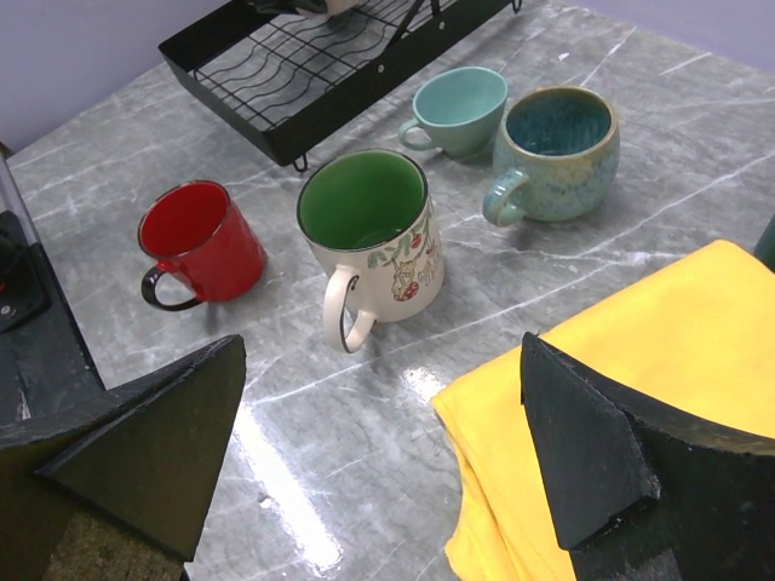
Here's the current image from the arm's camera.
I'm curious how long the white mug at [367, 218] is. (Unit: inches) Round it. About 6 inches.
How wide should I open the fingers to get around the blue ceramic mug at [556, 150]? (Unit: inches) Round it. About 4 inches.
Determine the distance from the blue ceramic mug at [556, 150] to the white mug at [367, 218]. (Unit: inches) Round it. About 8 inches.
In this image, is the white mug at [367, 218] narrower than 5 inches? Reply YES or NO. YES.
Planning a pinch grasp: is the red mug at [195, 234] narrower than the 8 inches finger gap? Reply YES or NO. YES.
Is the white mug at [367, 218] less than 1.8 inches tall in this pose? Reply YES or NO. NO.
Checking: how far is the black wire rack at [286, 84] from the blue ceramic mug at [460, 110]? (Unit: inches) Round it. About 11 inches.
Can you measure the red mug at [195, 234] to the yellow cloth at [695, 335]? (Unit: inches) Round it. About 17 inches.
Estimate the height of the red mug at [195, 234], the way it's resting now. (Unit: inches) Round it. About 3 inches.
